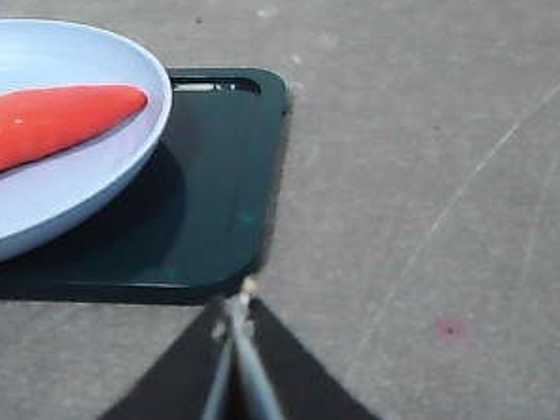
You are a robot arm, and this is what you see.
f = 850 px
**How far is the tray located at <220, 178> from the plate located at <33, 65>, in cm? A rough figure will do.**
About 13 centimeters apart.

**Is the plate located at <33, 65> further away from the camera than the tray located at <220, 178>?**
yep

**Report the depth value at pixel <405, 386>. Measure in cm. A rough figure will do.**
Around 27 centimeters.

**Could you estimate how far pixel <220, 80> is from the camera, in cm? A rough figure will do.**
Its depth is about 42 centimeters.

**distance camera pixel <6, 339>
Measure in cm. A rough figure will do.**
I'd say 30 centimeters.

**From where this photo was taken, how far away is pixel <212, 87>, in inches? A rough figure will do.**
The depth is 16 inches.

